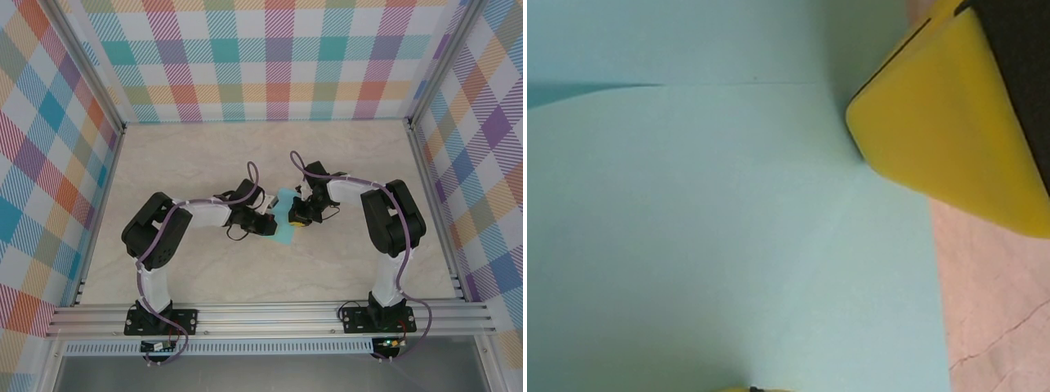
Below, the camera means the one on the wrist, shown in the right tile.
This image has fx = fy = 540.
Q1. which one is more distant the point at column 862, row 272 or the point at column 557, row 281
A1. the point at column 862, row 272

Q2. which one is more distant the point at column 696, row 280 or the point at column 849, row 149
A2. the point at column 849, row 149

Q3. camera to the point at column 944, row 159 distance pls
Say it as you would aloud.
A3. eight centimetres

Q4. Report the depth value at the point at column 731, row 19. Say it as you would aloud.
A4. nine centimetres

